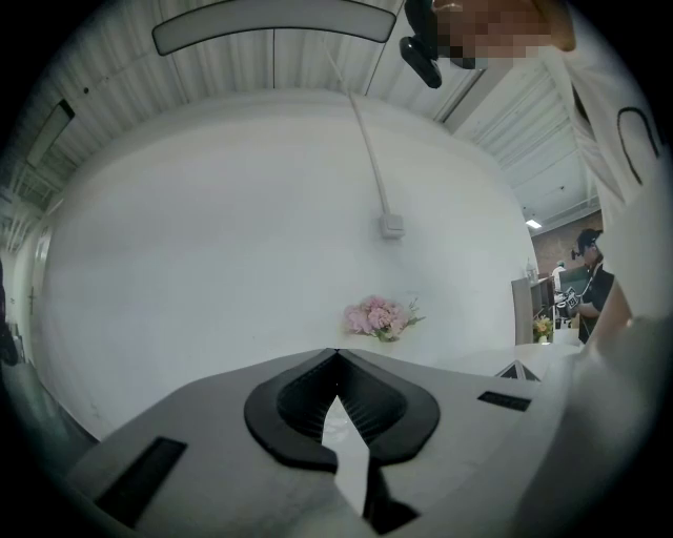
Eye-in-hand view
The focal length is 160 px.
- Distance of the spot at pixel 405,214 from the lens? Tell me briefly.
- The spot at pixel 405,214 lies at roughly 0.663 m from the camera.
- Distance of the spot at pixel 466,283 from the lens? Tell me briefly.
- The spot at pixel 466,283 lies at roughly 0.666 m from the camera.
- Distance of the spot at pixel 448,264 from the lens? Tell me briefly.
- The spot at pixel 448,264 lies at roughly 0.661 m from the camera.
